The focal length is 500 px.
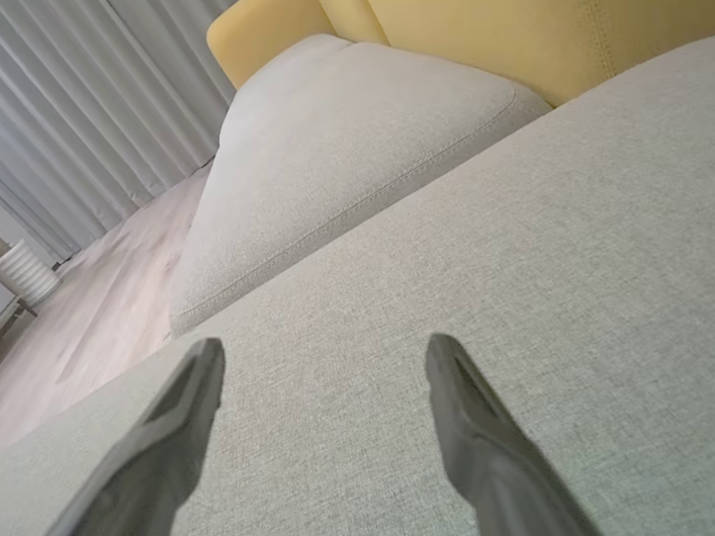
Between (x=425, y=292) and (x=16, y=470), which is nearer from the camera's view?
(x=425, y=292)

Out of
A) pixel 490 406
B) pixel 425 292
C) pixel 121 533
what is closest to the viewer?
pixel 121 533

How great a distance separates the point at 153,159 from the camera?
11.904ft

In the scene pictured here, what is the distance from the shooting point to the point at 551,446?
0.597 ft

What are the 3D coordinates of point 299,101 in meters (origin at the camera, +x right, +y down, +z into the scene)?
(-0.126, -0.355, 1.096)

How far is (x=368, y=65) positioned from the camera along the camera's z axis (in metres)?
1.049

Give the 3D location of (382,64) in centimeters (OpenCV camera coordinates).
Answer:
(4.5, -38.1, 97.7)

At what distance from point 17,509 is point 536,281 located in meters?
0.396

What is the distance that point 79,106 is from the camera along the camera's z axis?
340.6 centimetres

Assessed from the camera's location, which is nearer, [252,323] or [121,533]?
[121,533]

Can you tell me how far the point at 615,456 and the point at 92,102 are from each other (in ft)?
12.990

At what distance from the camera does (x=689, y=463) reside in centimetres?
15.8

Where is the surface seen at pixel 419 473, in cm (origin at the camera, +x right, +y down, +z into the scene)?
(2.5, 8.3, 19.7)

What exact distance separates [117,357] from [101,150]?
2.507 metres

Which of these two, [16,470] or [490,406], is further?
[16,470]

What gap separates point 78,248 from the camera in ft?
12.551

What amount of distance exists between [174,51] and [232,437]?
3643 millimetres

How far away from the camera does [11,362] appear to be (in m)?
2.327

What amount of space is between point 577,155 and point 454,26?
1.944 ft

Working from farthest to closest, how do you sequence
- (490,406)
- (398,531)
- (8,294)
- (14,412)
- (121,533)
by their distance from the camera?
(8,294)
(14,412)
(398,531)
(490,406)
(121,533)

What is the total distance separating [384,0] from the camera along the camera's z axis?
50.13 inches

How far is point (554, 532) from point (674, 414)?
13.7 centimetres

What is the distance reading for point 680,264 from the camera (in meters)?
0.221
